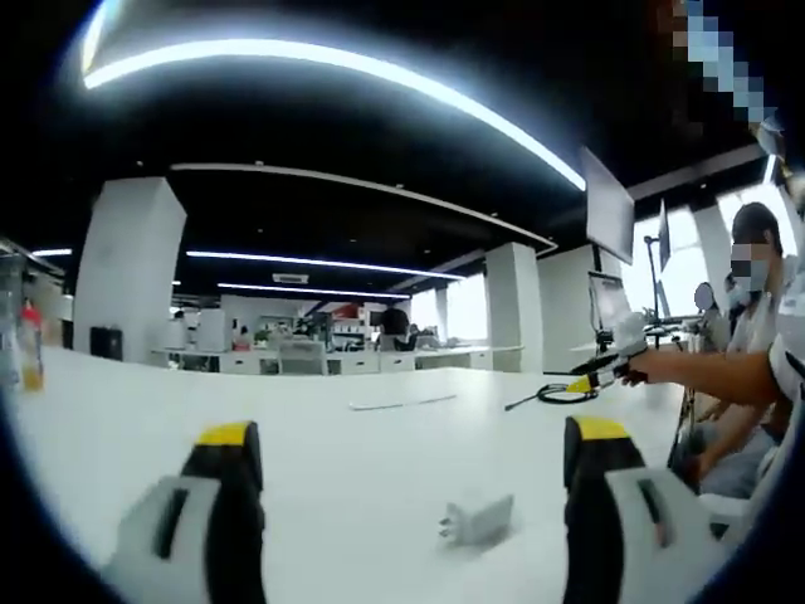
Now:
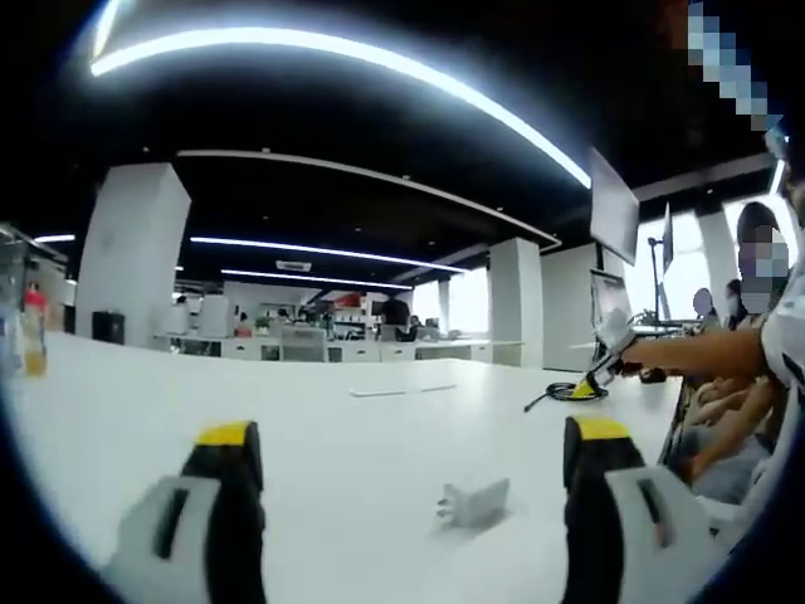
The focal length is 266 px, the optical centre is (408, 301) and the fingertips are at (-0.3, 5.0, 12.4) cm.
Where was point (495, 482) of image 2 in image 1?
[499, 500]
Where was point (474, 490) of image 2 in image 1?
[478, 510]
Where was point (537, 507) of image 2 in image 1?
[542, 522]
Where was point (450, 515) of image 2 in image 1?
[454, 534]
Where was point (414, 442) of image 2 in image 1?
[414, 456]
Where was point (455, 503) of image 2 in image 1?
[459, 523]
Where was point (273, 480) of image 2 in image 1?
[273, 482]
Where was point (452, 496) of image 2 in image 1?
[455, 516]
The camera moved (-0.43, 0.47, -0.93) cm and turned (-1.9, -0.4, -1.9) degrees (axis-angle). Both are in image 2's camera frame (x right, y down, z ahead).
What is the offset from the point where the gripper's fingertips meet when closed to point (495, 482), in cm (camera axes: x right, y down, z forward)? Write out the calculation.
In image 1: (499, 500)
Lens distortion: too large to triangulate
Depth by eye ≈ 16.7 cm
Right of the camera ≈ 6.9 cm
Down from the camera ≈ 14.4 cm
Offset = (right, down, depth) − fingertips = (6.9, 14.4, 16.7) − (-0.3, 5.0, 12.4) = (7.2, 9.4, 4.3) cm
Between the fingers? no
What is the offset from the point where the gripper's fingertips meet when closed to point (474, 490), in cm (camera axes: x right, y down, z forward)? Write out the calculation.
In image 1: (478, 510)
Lens distortion: too large to triangulate
Depth by eye ≈ 15.9 cm
Right of the camera ≈ 5.0 cm
Down from the camera ≈ 14.3 cm
Offset = (right, down, depth) − fingertips = (5.0, 14.3, 15.9) − (-0.3, 5.0, 12.4) = (5.3, 9.3, 3.5) cm
Between the fingers? no
